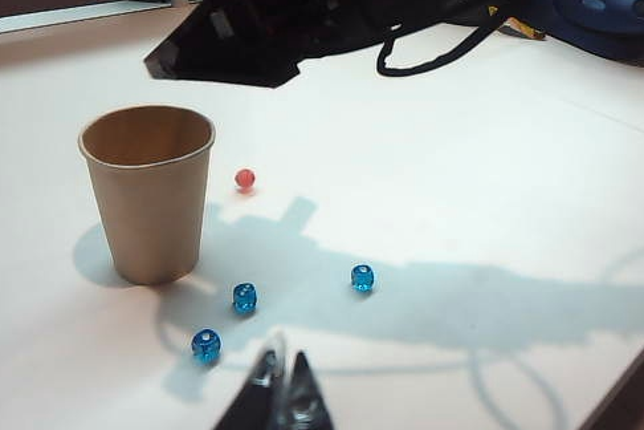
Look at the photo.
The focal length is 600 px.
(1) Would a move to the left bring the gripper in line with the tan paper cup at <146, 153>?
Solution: yes
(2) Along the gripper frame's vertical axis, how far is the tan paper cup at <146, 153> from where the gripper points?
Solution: down 12.1 centimeters
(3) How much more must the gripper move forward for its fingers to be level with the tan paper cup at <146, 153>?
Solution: 27.0 centimeters
